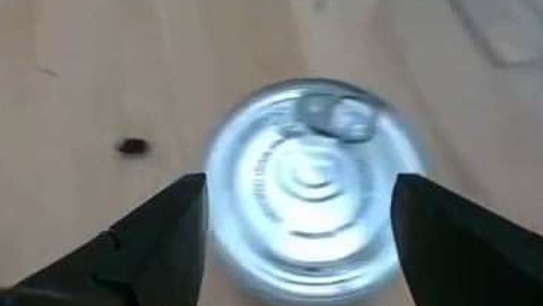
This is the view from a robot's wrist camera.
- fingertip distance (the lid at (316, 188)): 58 millimeters.
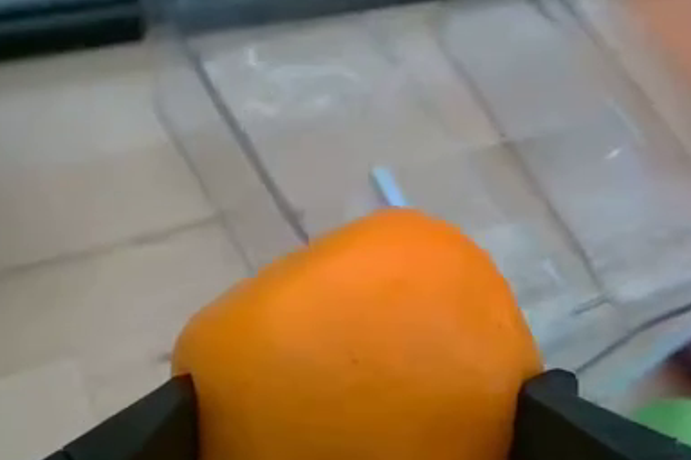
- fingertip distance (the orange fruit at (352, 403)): 21 millimeters.
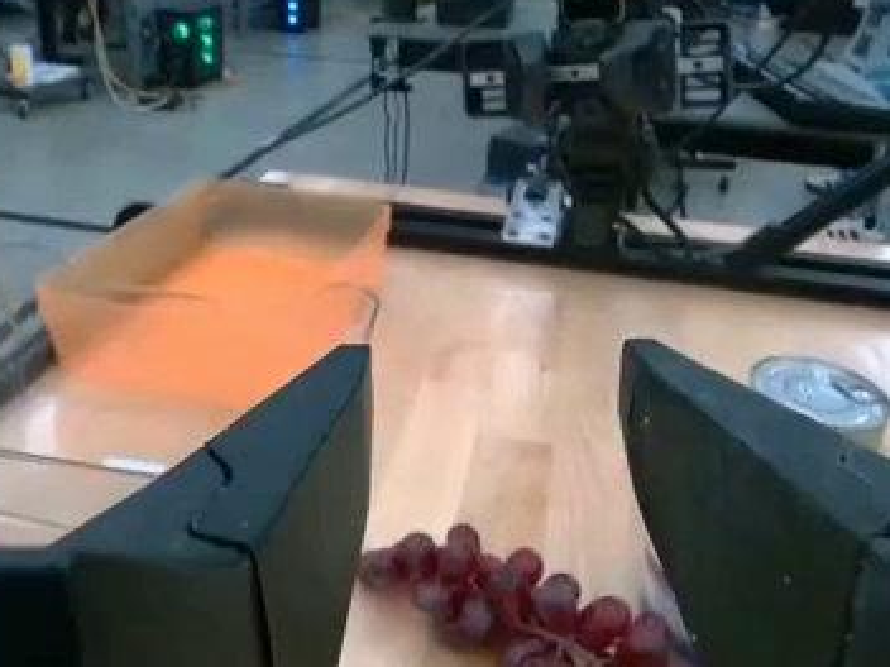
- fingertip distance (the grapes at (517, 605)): 286 millimeters.
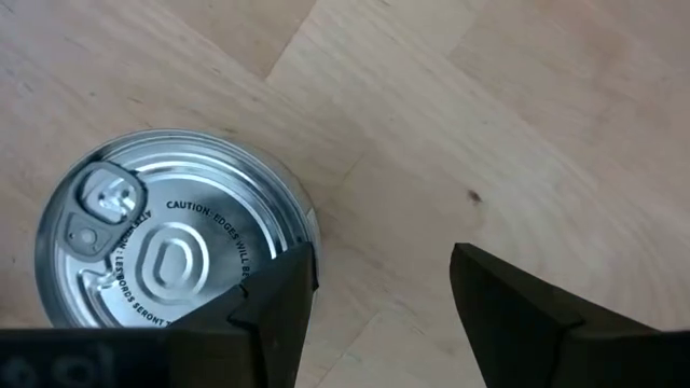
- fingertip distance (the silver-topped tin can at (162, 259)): 71 millimeters.
